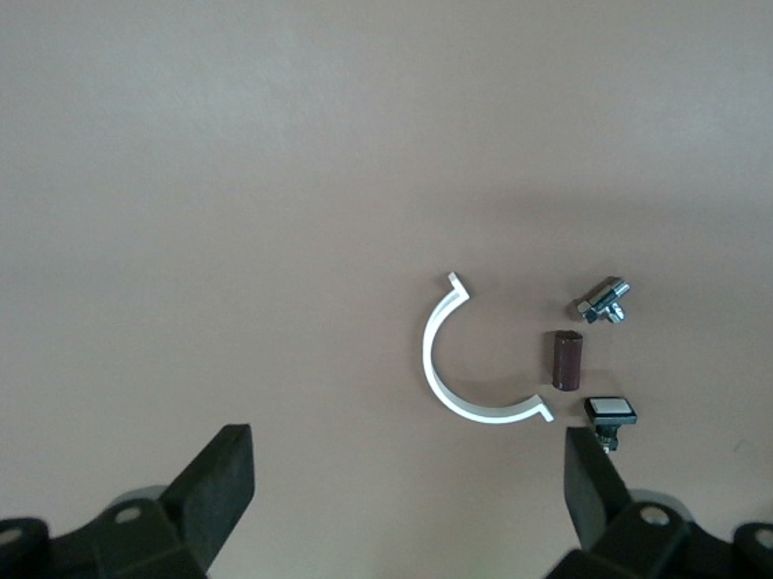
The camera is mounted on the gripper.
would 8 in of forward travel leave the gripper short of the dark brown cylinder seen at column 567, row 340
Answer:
yes
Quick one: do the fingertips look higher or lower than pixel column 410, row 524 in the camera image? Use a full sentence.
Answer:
In the camera image, the fingertips appear higher than pixel column 410, row 524.
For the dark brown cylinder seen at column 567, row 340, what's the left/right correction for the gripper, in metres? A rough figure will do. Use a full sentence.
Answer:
Measured sideways from the fingers, the position of the dark brown cylinder seen at column 567, row 340 is 0.14 m right.
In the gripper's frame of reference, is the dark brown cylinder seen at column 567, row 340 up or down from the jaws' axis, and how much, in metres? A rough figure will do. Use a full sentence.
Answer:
For the arm to point straight at the dark brown cylinder seen at column 567, row 340, its up/down shift in the tool frame is 0.06 m down.
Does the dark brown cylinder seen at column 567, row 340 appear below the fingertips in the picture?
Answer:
No.
